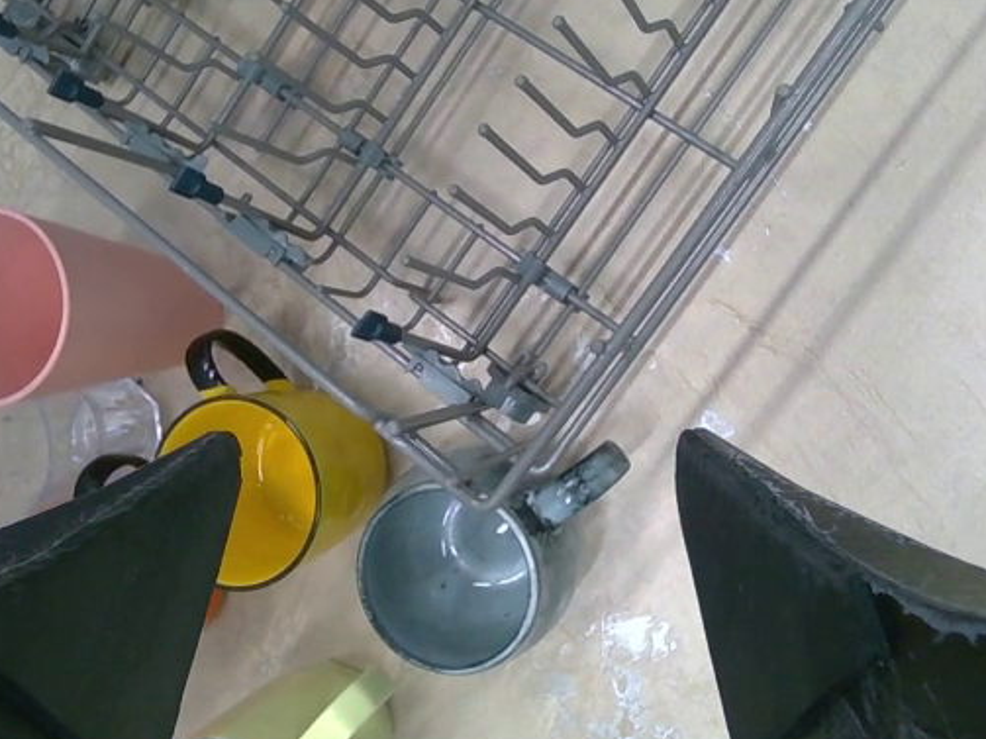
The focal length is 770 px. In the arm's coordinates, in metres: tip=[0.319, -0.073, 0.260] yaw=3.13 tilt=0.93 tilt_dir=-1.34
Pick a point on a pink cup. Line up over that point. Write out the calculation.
Pink cup: pixel (32, 308)
Going straight down, the gripper lands at: (571, 413)
Error right in the picture ~ -0.289 m
Error up in the picture ~ 0.043 m
Picture right, in the arm's axes = (cos(yaw), sin(yaw)) = (cos(3.13), sin(3.13)) = (-1.000, 0.012)
Picture up, in the arm's axes = (-sin(yaw), cos(yaw)) = (-0.012, -1.000)
Move = error right * picture right + error up * picture up = -0.289 * (-1.000, 0.012) + 0.043 * (-0.012, -1.000) = (0.288, -0.046) m
Goal = tip + move = (0.319, -0.073) + (0.288, -0.046) = (0.607, -0.119) m
Distance to move = sqrt(0.288**2 + (-0.046)**2) = 0.292 m
Lined up already (within 0.02 m)? 0.292 >= 0.02, so no
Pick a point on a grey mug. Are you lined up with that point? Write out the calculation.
Grey mug: pixel (463, 587)
Going straight down, the gripper lands at: (571, 413)
Error right in the picture ~ -0.079 m
Error up in the picture ~ -0.098 m
Picture right, in the arm's axes = (cos(yaw), sin(yaw)) = (cos(3.13), sin(3.13)) = (-1.000, 0.012)
Picture up, in the arm's axes = (-sin(yaw), cos(yaw)) = (-0.012, -1.000)
Move = error right * picture right + error up * picture up = -0.079 * (-1.000, 0.012) + (-0.098) * (-0.012, -1.000) = (0.080, 0.097) m
Goal = tip + move = (0.319, -0.073) + (0.080, 0.097) = (0.399, 0.024) m
Distance to move = sqrt(0.080**2 + 0.097**2) = 0.126 m
Lined up (within 0.02 m)? 0.126 >= 0.02, so no
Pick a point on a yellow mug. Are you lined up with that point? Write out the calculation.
Yellow mug: pixel (312, 459)
Going straight down, the gripper lands at: (571, 413)
Error right in the picture ~ -0.123 m
Error up in the picture ~ -0.026 m
Picture right, in the arm's axes = (cos(yaw), sin(yaw)) = (cos(3.13), sin(3.13)) = (-1.000, 0.012)
Picture up, in the arm's axes = (-sin(yaw), cos(yaw)) = (-0.012, -1.000)
Move = error right * picture right + error up * picture up = -0.123 * (-1.000, 0.012) + (-0.026) * (-0.012, -1.000) = (0.123, 0.025) m
Goal = tip + move = (0.319, -0.073) + (0.123, 0.025) = (0.442, -0.048) m
Distance to move = sqrt(0.123**2 + 0.025**2) = 0.126 m
Lined up (within 0.02 m)? 0.126 >= 0.02, so no
